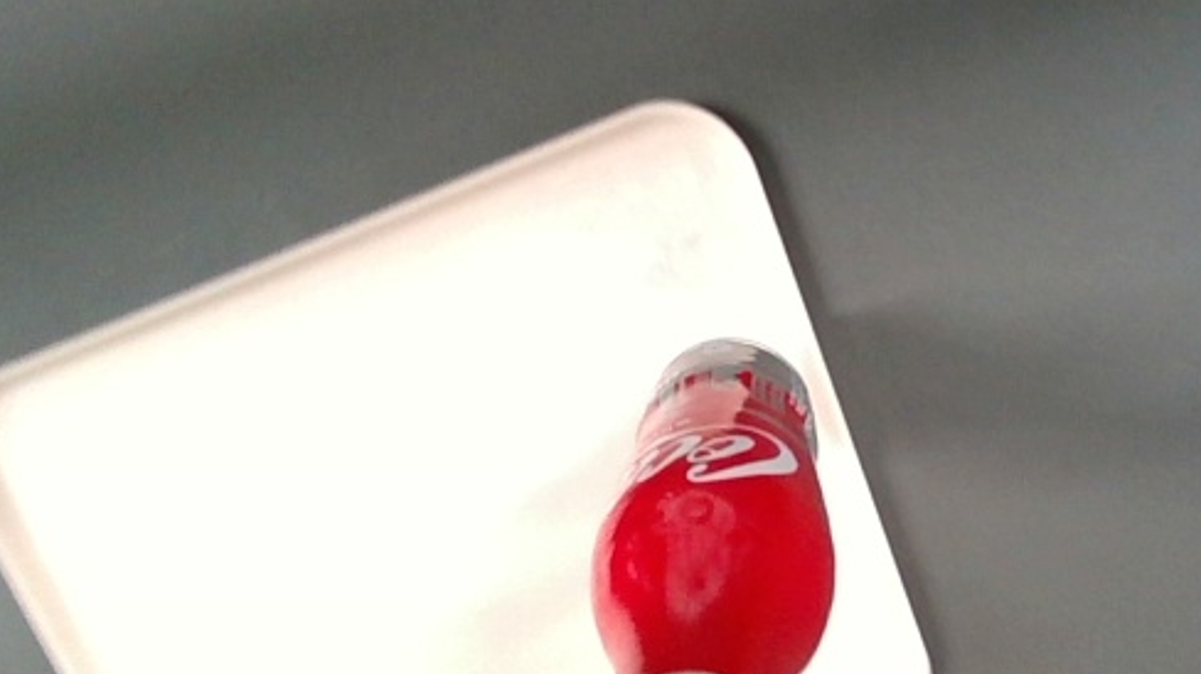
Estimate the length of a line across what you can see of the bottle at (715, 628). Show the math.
Actual size ≈ 4.0 cm
Opposite edges: (599, 628), (823, 628)
Apparent size = 823 − 599 = 224 px
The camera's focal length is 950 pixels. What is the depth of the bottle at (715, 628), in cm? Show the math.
Distance = focal length × actual size / apparent size = 950 × 4.0 / 224 = 17.0 cm
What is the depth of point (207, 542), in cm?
40.1
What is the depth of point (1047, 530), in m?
0.366
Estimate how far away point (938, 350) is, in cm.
35.5
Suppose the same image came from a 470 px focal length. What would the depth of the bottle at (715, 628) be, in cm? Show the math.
Distance = focal length × actual size / apparent size = 470 × 4.0 / 224 = 8.4 cm
